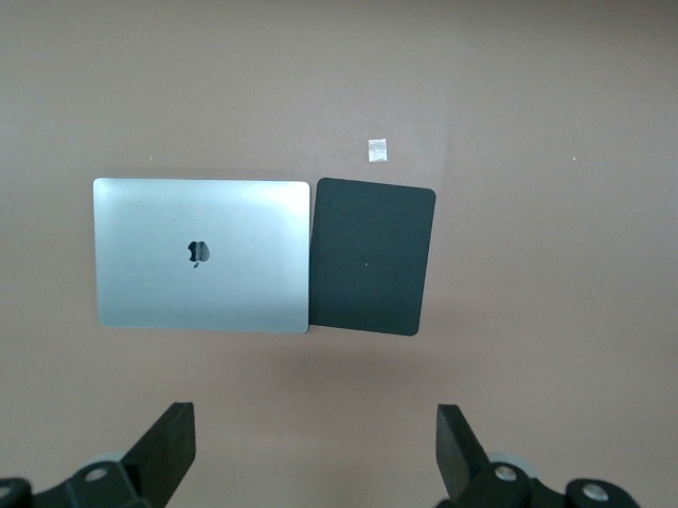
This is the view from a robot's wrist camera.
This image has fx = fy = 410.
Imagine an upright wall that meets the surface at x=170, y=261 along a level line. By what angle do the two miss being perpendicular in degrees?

1

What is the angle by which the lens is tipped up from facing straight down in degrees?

7

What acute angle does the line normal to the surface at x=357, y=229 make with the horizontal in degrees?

90

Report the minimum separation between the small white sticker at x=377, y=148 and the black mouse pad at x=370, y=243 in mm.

27

